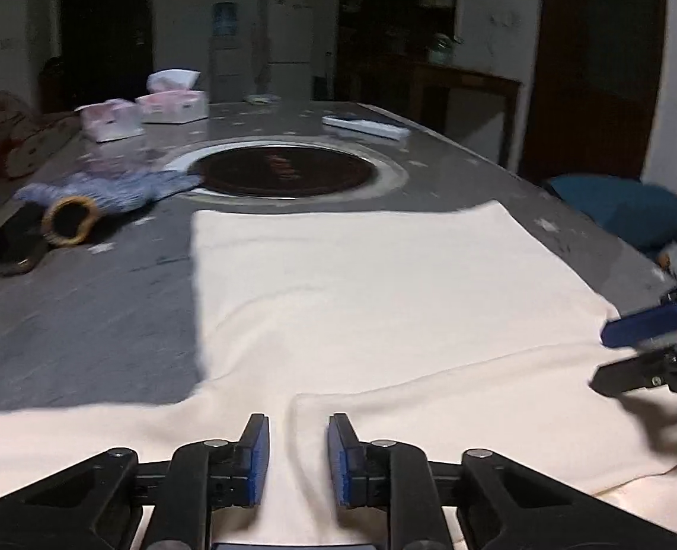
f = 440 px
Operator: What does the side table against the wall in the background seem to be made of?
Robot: It seems to be made of wood.
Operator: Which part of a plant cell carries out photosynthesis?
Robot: The chloroplast
Operator: Is it the case that the grey star-patterned table near x=58, y=329 is closer to the camera than the spot near x=367, y=125?
Robot: yes
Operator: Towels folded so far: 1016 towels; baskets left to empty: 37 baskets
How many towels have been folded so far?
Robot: So far, 1016 towels have been folded.
Operator: Please verify whether the lens is less than 20 inches from the spot near x=51, y=224.
Robot: yes
Operator: What's the front-to-back distance from the spot near x=5, y=252 to the round dark hotplate near x=284, y=178, relative to the camera? A rough figure will do.
Robot: 8 inches
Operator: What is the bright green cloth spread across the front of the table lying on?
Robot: The cloth is cream or off-white rather than bright green, and it lies on a grey tabletop.
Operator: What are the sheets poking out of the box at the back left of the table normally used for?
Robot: Wiping hands, faces or spills
